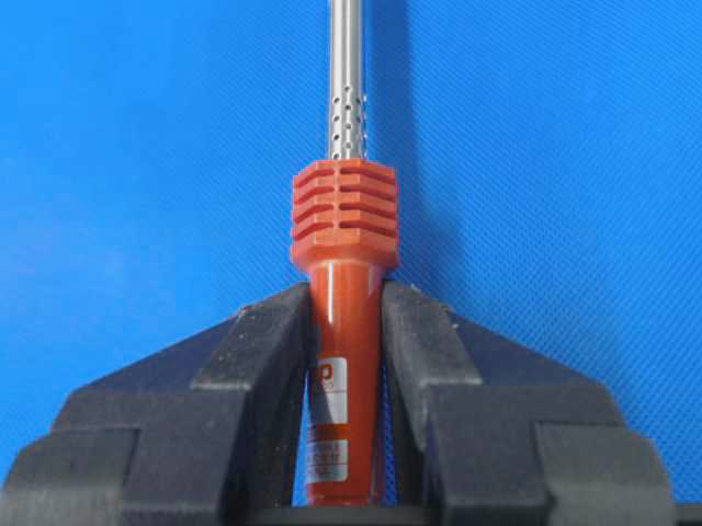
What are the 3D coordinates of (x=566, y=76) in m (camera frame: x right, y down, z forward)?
(0.053, -0.047, 0.171)

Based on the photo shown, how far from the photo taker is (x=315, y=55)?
191mm

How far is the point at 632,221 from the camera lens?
0.15m

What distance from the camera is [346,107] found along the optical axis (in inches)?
6.35

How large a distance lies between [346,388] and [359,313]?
0.62 inches

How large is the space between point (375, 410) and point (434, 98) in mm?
80

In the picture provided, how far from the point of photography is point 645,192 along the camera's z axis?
6.12 inches

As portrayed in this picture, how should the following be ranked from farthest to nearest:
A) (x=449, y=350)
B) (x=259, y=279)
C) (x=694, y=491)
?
1. (x=259, y=279)
2. (x=694, y=491)
3. (x=449, y=350)

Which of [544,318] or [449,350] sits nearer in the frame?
[449,350]

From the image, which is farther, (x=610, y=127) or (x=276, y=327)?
(x=610, y=127)

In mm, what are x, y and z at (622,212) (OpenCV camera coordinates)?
(60, -13, 155)

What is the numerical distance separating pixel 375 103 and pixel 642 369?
0.09 m

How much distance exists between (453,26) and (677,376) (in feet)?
0.33

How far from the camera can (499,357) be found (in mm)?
95

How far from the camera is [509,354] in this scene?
0.10 meters

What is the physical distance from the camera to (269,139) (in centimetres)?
18.6

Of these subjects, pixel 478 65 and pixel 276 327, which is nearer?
pixel 276 327

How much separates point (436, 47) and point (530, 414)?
12.9 cm

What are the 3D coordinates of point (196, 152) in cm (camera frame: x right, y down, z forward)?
(-4.0, -3.2, 19.1)

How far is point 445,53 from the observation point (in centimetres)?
18.2

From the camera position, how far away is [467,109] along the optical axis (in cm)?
17.4

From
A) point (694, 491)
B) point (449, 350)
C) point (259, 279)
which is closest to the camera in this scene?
point (449, 350)

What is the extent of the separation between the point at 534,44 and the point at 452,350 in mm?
107
